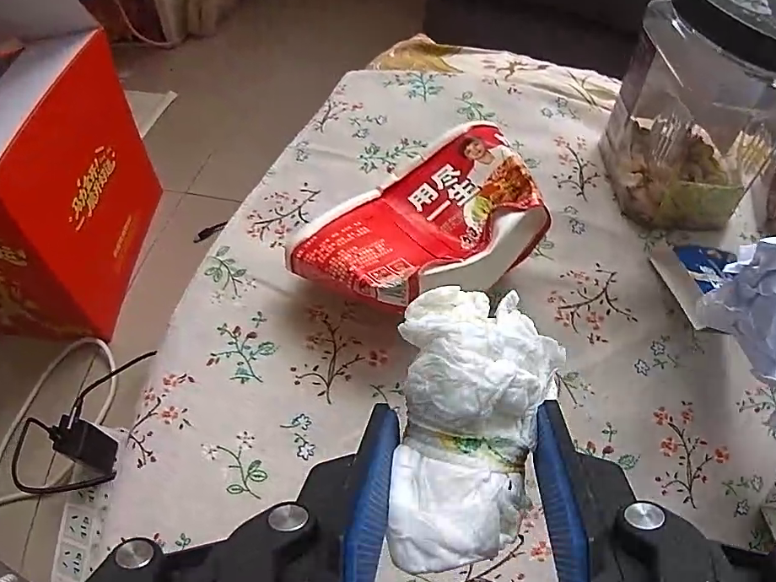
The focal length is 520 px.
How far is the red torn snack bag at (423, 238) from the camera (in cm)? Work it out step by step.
Physical span ~ 11.5 cm
Edges: (343, 290), (528, 171)
Apparent span = sqrt((528 - 343)**2 + (290 - 171)**2) = 220 px
Distance = focal length * physical span / apparent span = 520 * 11.5 / 220 = 27.2 cm
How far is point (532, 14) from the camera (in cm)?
55.1
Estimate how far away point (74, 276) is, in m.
0.441
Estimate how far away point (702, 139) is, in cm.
28.0
